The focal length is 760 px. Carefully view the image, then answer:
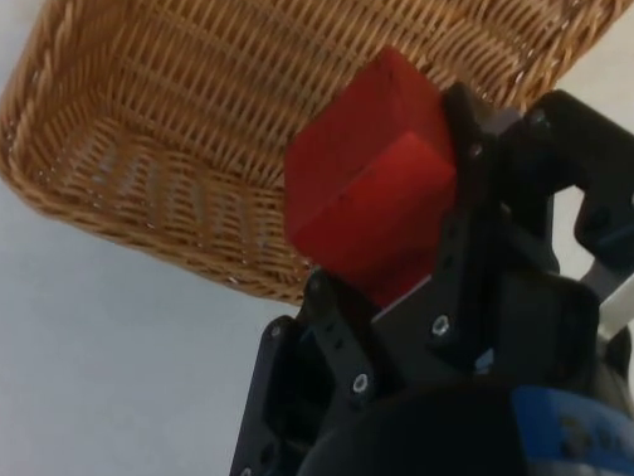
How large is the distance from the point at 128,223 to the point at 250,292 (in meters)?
0.069

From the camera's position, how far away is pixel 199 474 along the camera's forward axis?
0.578 m

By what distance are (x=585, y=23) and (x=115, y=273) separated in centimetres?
28.9

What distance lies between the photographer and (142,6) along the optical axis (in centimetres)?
34.5

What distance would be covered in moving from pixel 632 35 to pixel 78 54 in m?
0.254

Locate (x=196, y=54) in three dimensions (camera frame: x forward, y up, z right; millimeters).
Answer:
(356, 84, -55)

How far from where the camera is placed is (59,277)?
1.494ft

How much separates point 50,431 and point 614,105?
1.388ft

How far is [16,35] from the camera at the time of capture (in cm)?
36.6

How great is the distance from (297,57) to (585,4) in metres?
0.126

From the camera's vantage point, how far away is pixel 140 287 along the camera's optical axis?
1.511 ft

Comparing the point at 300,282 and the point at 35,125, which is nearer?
the point at 35,125

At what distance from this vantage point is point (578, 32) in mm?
303

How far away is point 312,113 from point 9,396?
0.302 meters

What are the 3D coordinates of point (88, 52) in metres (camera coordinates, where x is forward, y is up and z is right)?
(0.332, 0.079, -0.097)

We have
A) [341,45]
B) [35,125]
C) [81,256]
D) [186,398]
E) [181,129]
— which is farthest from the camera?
[186,398]

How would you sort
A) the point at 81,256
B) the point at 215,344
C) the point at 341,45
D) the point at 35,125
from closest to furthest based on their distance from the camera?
the point at 35,125 < the point at 341,45 < the point at 81,256 < the point at 215,344

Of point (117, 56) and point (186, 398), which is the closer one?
point (117, 56)

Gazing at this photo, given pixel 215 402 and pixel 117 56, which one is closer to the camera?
pixel 117 56

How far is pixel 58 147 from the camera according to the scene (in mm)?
349

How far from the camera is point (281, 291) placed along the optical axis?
0.382 metres

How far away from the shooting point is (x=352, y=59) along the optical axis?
359mm

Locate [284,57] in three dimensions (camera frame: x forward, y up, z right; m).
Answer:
(0.357, 0.083, -0.015)
